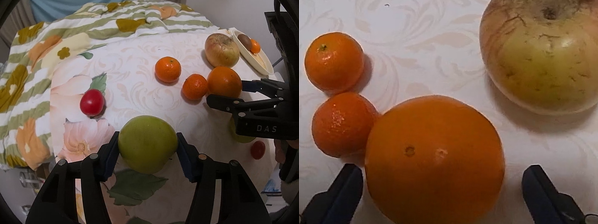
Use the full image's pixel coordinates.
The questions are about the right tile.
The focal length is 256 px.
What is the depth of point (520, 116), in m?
0.135
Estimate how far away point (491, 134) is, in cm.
9.6
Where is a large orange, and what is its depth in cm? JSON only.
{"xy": [434, 164], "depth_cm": 8.5}
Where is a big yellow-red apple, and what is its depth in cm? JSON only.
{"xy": [553, 46], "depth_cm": 8.8}
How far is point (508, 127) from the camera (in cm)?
13.4
